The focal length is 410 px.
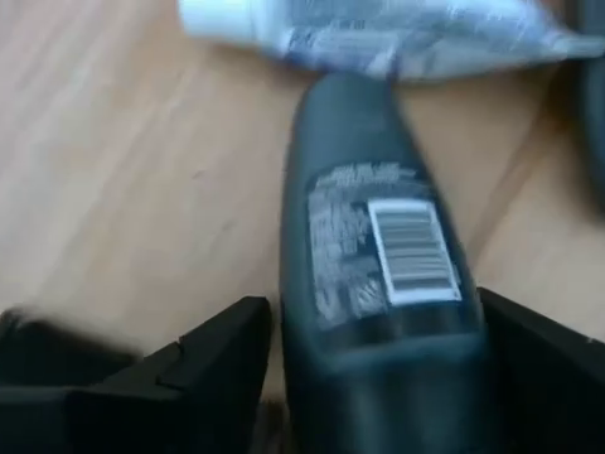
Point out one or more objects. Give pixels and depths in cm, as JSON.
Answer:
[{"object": "dark grey tube", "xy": [376, 252], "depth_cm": 7.0}]

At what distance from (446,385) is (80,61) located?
0.380ft

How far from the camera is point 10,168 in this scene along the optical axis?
109 mm

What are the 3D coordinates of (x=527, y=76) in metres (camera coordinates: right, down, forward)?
(0.060, -0.040, 0.105)

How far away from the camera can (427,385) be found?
62 millimetres

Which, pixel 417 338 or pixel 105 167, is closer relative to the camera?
pixel 417 338

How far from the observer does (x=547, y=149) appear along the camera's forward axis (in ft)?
0.341

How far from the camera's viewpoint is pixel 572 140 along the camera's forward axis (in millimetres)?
104

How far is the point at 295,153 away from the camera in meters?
0.089

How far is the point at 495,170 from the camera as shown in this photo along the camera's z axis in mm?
104

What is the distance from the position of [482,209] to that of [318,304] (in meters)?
0.058

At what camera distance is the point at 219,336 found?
78 mm

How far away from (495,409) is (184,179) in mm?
86

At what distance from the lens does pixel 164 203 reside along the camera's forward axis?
107 millimetres

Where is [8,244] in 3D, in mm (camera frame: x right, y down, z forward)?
(-75, 4, 108)

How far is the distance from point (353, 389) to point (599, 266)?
8.0 centimetres

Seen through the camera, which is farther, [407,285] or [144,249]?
[144,249]

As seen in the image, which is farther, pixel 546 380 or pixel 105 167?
pixel 105 167
